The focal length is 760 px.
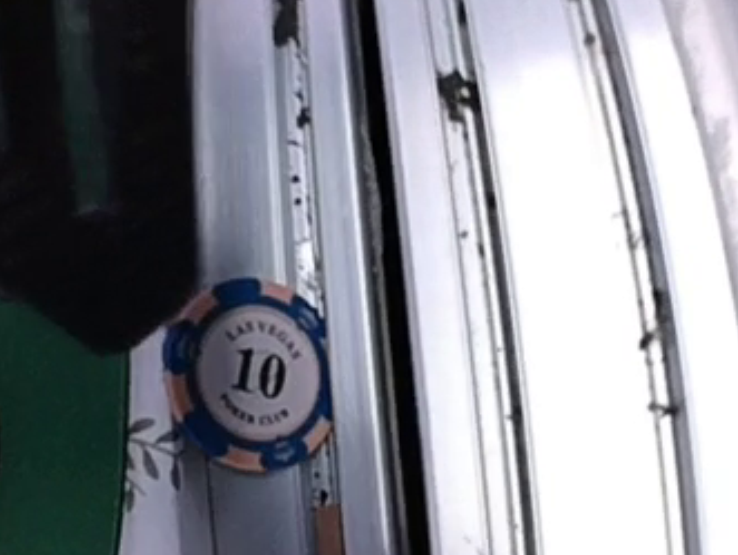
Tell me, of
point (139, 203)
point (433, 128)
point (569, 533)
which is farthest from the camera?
point (433, 128)

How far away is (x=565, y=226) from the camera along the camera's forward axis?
5.37 inches

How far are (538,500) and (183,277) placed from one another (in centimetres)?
7.9

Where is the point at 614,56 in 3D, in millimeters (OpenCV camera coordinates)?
(49, -44, 141)

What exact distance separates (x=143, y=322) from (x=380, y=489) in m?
0.076

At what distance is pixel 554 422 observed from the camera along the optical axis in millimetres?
130

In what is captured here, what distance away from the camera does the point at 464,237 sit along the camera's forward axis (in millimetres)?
140

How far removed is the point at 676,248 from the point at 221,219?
3.54 inches

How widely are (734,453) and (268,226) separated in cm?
10.0

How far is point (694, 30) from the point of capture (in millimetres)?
138

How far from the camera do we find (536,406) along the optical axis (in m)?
0.131

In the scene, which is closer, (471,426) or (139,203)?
(139,203)

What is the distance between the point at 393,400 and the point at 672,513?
0.185ft

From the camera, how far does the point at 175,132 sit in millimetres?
73

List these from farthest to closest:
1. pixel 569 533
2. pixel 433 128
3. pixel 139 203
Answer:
pixel 433 128 → pixel 569 533 → pixel 139 203

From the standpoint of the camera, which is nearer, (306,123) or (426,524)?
(426,524)

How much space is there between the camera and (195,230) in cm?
7.8

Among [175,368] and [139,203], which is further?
[175,368]

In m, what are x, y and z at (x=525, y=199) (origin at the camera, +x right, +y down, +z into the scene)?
(0.029, -0.014, 0.139)

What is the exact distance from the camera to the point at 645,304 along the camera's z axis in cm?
13.1

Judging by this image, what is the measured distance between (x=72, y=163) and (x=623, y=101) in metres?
0.100

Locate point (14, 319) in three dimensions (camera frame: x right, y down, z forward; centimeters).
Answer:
(-7.6, 0.9, 15.1)

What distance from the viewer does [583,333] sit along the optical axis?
132 mm
